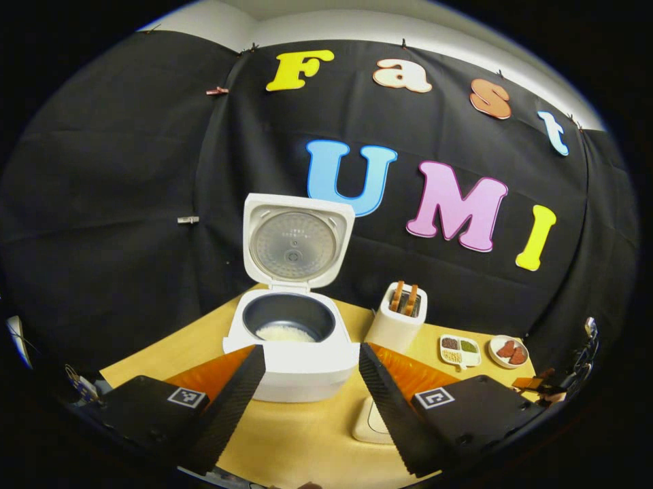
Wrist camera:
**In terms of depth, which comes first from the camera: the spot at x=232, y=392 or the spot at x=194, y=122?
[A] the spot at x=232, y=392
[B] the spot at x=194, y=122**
A

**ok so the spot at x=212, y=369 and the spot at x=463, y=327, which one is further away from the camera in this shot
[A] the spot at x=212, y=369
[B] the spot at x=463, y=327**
B

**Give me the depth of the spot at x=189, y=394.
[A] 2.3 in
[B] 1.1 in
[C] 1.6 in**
A

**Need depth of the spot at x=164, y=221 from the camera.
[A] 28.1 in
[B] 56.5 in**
A

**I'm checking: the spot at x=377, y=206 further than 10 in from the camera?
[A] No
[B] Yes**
B

